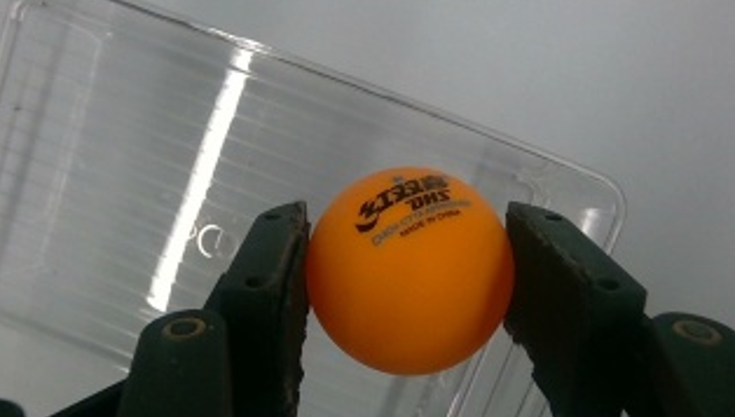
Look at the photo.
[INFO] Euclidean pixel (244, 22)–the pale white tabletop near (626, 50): 6.6 in
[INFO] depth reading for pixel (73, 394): 10.0 in
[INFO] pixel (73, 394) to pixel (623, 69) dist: 12.0 in
